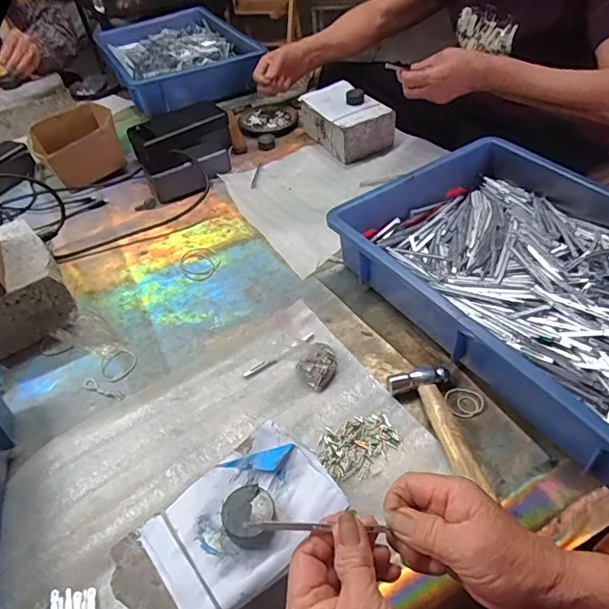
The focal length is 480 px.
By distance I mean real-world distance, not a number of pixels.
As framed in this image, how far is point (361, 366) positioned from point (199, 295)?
0.223m

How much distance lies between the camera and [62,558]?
14.87 inches

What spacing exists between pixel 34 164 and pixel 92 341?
16.90 inches

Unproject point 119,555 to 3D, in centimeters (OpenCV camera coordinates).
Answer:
(-13.5, 18.3, 34.9)

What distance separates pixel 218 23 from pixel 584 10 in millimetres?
750

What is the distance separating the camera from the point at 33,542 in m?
0.388

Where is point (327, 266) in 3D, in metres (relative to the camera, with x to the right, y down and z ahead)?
(0.030, -0.049, 0.613)

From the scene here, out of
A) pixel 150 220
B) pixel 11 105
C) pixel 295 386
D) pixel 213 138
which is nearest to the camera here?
pixel 295 386

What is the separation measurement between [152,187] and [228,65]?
0.341 meters

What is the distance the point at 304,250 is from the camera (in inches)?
24.40

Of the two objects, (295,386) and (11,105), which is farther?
(11,105)

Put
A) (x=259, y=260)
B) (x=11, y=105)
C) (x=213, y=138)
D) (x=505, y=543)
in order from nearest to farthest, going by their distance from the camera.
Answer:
1. (x=505, y=543)
2. (x=259, y=260)
3. (x=213, y=138)
4. (x=11, y=105)

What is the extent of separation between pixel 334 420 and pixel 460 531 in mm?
189

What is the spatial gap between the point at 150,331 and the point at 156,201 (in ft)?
0.852

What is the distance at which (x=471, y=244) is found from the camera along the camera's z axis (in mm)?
582

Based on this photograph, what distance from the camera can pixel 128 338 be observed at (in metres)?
0.545

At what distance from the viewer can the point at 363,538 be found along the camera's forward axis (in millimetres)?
293

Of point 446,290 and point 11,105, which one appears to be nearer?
point 446,290

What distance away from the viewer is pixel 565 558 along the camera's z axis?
0.281 m

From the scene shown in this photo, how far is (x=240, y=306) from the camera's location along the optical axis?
0.574 metres

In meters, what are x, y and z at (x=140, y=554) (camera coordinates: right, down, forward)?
(-0.119, 0.182, 0.348)

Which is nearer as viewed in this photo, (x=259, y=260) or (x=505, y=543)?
(x=505, y=543)

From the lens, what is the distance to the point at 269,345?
464 mm
